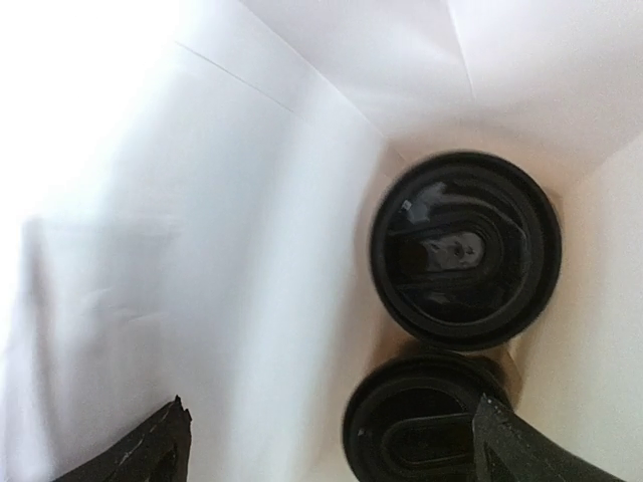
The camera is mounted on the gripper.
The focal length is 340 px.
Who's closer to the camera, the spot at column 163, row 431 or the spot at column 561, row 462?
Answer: The spot at column 561, row 462 sits closer.
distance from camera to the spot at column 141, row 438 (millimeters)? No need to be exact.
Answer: Roughly 68 mm.
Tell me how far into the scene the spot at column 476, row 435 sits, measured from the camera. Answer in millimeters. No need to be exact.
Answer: Roughly 88 mm from the viewpoint.
